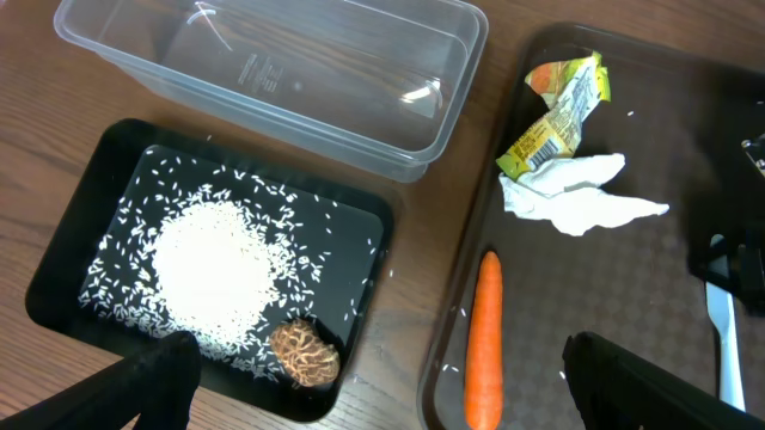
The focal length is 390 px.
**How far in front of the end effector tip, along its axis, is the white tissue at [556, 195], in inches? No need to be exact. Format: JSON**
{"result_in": 9}

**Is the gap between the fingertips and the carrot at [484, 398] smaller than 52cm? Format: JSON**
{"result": true}

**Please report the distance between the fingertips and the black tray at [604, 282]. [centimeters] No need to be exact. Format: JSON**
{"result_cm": 31}

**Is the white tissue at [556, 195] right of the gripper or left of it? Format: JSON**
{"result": "right"}

